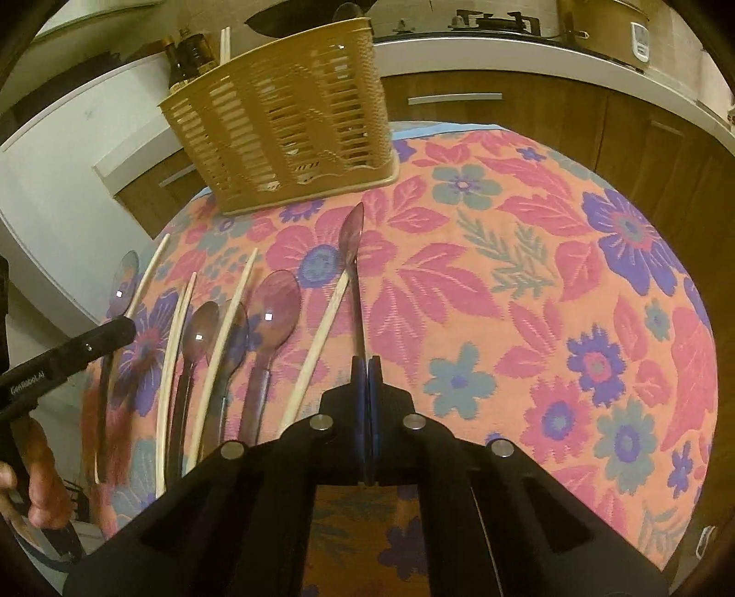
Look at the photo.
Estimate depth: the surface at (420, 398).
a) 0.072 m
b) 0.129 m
b) 0.129 m
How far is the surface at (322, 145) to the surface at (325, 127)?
0.016 m
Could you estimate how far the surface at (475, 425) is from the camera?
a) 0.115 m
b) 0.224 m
a) 0.115 m
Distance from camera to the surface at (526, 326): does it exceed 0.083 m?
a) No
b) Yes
b) Yes
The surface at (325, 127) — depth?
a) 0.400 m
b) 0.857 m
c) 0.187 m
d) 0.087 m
c) 0.187 m
